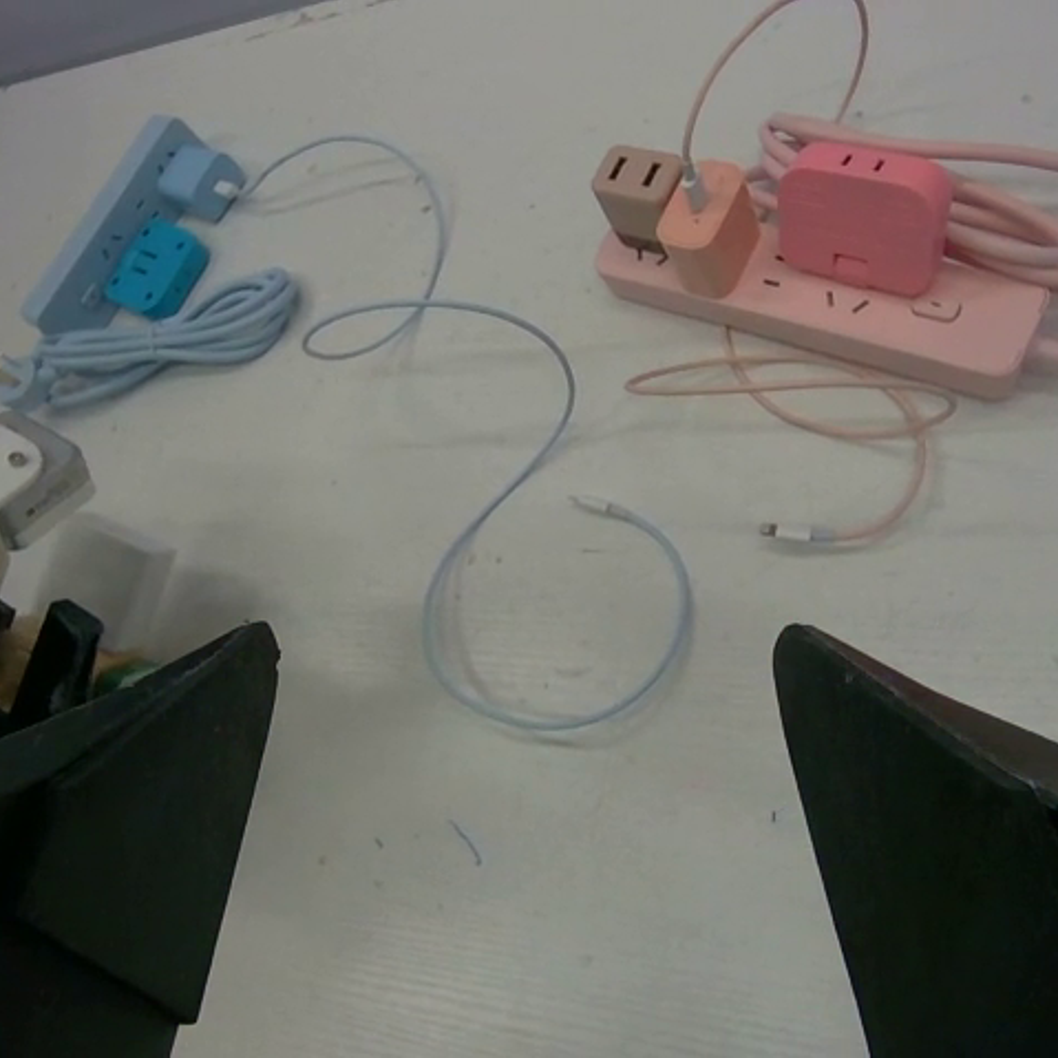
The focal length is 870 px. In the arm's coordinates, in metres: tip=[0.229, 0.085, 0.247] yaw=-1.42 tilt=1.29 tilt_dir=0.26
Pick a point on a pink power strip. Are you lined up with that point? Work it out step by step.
Pink power strip: pixel (959, 339)
Going straight down, the gripper lands at: (747, 794)
Error right in the image ≈ 0.108 m
Error up in the image ≈ 0.169 m
Image right, in the arm's axes = (cos(yaw), sin(yaw)) = (cos(-1.42), sin(-1.42)) = (0.150, -0.989)
Image up, in the arm's axes = (-sin(yaw), cos(yaw)) = (0.989, 0.150)
Move = error right * image right + error up * image up = 0.108 * (0.150, -0.989) + 0.169 * (0.989, 0.150) = (0.183, -0.081) m
Target = tip + move = (0.229, 0.085) + (0.183, -0.081) = (0.412, 0.004) m
Distance to move = sqrt(0.183^2 + (-0.081)^2) = 0.200 m
Lined up (within 0.02 m)? 0.200 >= 0.02, so no
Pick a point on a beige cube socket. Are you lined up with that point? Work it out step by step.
Beige cube socket: pixel (635, 184)
Going straight down, the gripper lands at: (747, 794)
Error right in the image ≈ -0.011 m
Error up in the image ≈ 0.252 m
Image right, in the arm's axes = (cos(yaw), sin(yaw)) = (cos(-1.42), sin(-1.42)) = (0.150, -0.989)
Image up, in the arm's axes = (-sin(yaw), cos(yaw)) = (0.989, 0.150)
Move = error right * image right + error up * image up = -0.011 * (0.150, -0.989) + 0.252 * (0.989, 0.150) = (0.248, 0.049) m
Target = tip + move = (0.229, 0.085) + (0.248, 0.049) = (0.477, 0.134) m
Distance to move = sqrt(0.248^2 + 0.049^2) = 0.253 m
Lined up (within 0.02 m)? 0.253 >= 0.02, so no
